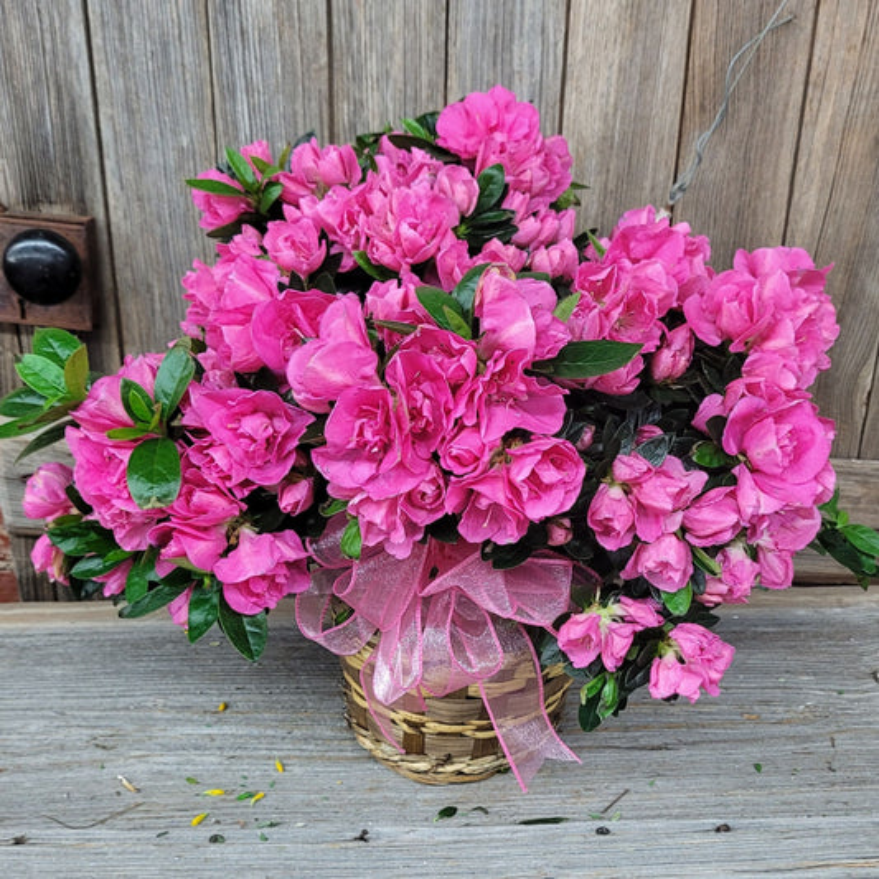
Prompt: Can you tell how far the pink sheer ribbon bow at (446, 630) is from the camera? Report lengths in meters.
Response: The camera is 0.918 meters from the pink sheer ribbon bow at (446, 630).

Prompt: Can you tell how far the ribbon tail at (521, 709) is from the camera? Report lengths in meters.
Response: The camera is 0.973 meters from the ribbon tail at (521, 709).

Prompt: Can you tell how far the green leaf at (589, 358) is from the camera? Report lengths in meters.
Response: The camera is 0.827 meters from the green leaf at (589, 358).

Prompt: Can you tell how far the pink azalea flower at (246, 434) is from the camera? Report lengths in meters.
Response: The camera is 0.835 meters from the pink azalea flower at (246, 434).

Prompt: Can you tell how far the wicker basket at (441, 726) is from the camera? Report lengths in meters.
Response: The camera is 0.987 meters from the wicker basket at (441, 726).

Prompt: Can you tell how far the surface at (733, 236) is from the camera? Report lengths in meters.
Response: The camera is 1.226 meters from the surface at (733, 236).

